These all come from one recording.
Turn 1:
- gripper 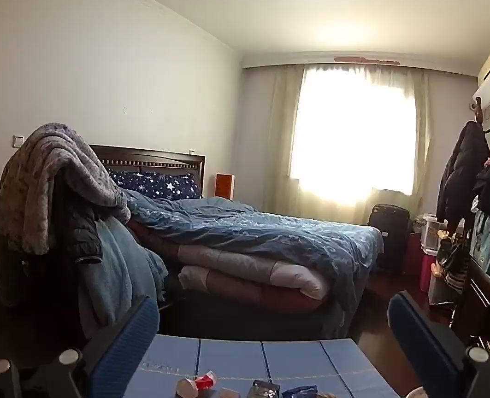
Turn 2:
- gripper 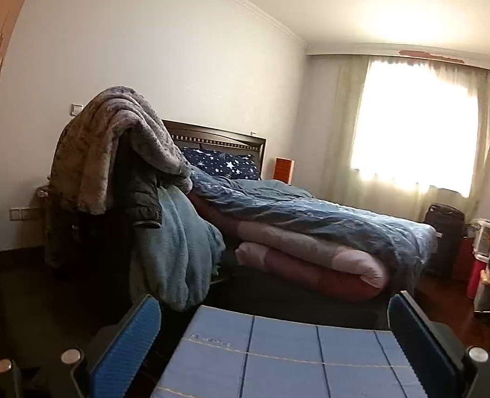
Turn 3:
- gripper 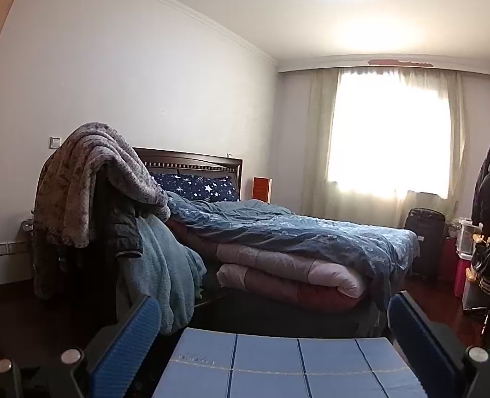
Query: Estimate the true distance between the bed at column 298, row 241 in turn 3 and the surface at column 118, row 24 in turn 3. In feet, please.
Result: 7.7 ft
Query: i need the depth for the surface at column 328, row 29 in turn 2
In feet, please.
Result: 9.9 ft
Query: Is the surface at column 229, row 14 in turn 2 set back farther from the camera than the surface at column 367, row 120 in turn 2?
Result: no
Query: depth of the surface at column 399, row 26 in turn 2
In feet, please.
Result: 7.7 ft
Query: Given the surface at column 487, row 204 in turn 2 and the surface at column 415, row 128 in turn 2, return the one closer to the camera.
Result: the surface at column 487, row 204 in turn 2
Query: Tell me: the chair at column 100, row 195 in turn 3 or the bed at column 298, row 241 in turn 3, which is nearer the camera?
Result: the chair
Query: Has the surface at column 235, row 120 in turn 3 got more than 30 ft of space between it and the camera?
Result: no
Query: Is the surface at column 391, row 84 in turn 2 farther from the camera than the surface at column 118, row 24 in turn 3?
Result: yes
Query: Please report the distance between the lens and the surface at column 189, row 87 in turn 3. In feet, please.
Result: 9.0 ft
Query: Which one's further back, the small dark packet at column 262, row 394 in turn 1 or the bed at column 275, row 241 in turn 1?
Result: the bed
